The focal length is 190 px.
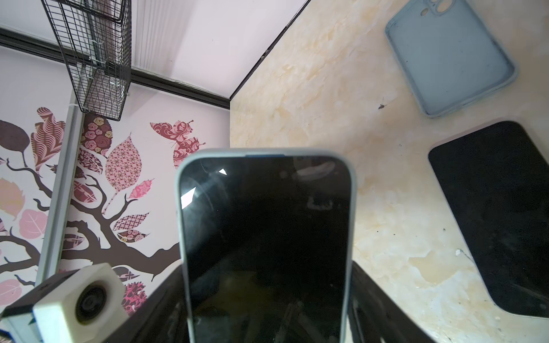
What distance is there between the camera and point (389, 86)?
26.7 centimetres

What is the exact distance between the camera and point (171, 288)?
76 mm

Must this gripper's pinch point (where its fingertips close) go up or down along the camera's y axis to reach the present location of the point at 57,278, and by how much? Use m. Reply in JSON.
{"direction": "down", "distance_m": 0.022}

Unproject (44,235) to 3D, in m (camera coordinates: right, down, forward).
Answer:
(-0.522, 0.161, 0.451)

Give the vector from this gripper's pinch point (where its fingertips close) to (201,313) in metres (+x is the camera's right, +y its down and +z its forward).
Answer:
(-0.028, 0.012, -0.009)

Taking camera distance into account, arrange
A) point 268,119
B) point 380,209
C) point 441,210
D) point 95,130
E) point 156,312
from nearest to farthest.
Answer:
point 156,312, point 441,210, point 380,209, point 268,119, point 95,130

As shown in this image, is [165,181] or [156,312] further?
[165,181]

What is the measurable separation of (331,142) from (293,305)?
0.952 ft

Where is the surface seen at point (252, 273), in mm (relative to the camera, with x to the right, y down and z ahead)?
(-6, 45, 82)

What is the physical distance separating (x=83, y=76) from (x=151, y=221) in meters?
0.447

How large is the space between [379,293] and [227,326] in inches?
2.58

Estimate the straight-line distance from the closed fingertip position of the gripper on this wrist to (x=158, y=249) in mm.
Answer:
636

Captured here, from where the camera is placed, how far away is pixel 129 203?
580mm

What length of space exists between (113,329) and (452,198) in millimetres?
317

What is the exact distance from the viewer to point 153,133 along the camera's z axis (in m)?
0.657

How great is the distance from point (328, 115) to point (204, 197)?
32.1cm

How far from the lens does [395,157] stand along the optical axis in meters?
0.251

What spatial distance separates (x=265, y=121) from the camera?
0.533 meters

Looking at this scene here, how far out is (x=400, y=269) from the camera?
235 mm

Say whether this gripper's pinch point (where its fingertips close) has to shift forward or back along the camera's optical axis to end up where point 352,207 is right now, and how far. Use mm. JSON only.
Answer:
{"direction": "back", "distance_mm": 18}

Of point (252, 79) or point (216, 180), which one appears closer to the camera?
point (216, 180)

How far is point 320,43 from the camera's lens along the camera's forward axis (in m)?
0.384

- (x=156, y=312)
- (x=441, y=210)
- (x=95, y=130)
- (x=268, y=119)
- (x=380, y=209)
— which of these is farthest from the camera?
(x=95, y=130)

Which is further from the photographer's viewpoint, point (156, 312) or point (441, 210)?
point (441, 210)

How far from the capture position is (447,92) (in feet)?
0.702

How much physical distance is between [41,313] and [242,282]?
0.118 meters

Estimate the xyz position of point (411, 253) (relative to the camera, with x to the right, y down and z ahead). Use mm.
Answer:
(172, 101, 228)
